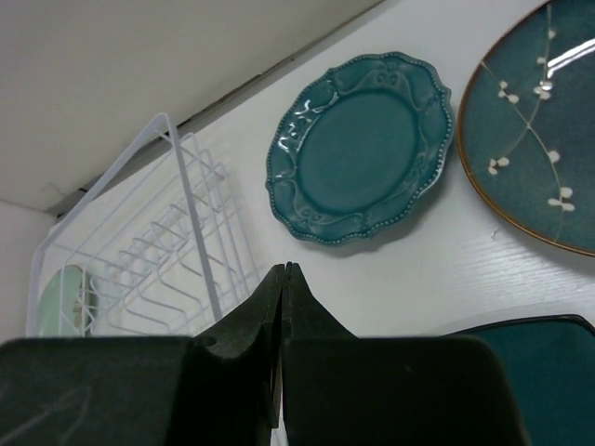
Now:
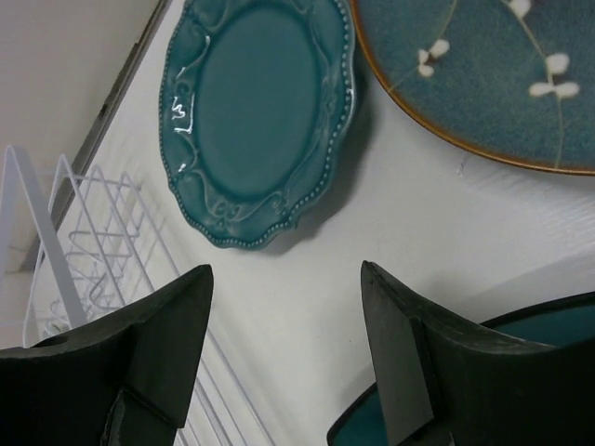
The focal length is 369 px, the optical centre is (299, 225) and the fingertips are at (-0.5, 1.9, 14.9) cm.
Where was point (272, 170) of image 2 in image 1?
[358, 198]
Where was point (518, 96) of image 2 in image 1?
[541, 201]
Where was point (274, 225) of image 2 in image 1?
[353, 233]
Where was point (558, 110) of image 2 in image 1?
[561, 215]
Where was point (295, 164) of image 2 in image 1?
[378, 200]
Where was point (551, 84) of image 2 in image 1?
[560, 201]
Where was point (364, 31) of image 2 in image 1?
[462, 137]
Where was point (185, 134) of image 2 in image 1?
[291, 152]
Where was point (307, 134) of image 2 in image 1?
[395, 183]
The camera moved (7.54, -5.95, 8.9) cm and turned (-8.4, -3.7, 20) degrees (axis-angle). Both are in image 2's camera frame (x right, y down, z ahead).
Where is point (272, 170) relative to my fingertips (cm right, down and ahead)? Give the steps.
Same point in image 1: (358, 198)
Lens distortion: small
Without the rotation = (358, 198) rotated by (8.4, 3.7, -20) degrees = (361, 119)
Disparity in x = 361 - 272 = 89 px
Pixels from centre = 361 - 299 = 62 px
Depth = (focal length * move right - pixels from centre * move ahead) / disparity = (369 * 7.54 - 62 * 8.9) / 89 = (2782.26 - 551.8) / 89 = 2230.46 / 89 = 25.1 cm
Right of the camera = (x - centre x) * depth / focal length = (272 - 299) * 25.1 / 369 = -1.8 cm
Down from the camera = (y - centre y) * depth / focal length = (170 - 225) * 25.1 / 369 = -3.7 cm
From the fingertips = (right, down, depth) - fingertips = (-1.8, -3.7, 25.1) - (-0.5, 1.9, 14.9) = (-1.3, -5.6, 10.2) cm
If I closed now, would that point be between the fingertips? no
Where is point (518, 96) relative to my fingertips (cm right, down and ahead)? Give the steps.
Same point in image 1: (541, 201)
Lens distortion: small
Without the rotation = (541, 201) rotated by (8.4, 3.7, -20) degrees = (552, 51)
Disparity in y = 51 - 96 = -45 px
Pixels from centre = 51 - 225 = -174 px
Depth = (focal length * move down - pixels from centre * move ahead) / disparity = (369 * (-5.95) - (-174) * 8.9) / (-45) = (-2195.55 - (-1548.6)) / (-45) = -646.95 / (-45) = 14.4 cm
Right of the camera: about 8.7 cm
Down from the camera: about -5.1 cm
From the fingertips = (right, down, depth) - fingertips = (8.7, -5.1, 14.4) - (-0.5, 1.9, 14.9) = (9.2, -7.0, -0.5) cm
If I closed now, would that point be between the fingertips? no
